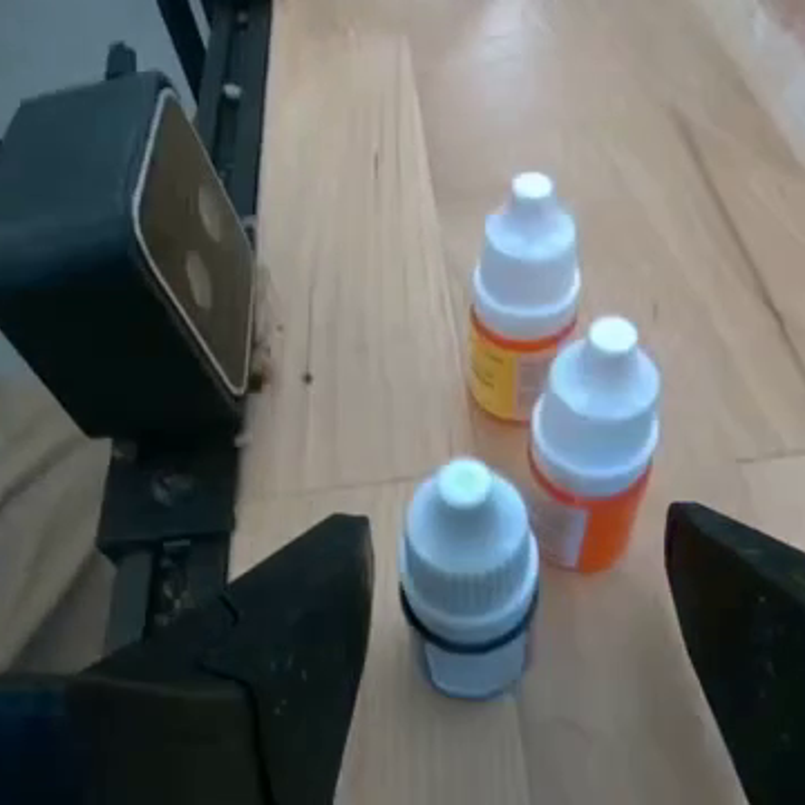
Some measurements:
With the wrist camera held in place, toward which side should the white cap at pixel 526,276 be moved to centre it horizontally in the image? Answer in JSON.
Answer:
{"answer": "left"}
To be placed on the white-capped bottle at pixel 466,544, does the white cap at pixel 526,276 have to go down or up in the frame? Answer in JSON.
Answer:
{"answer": "down"}
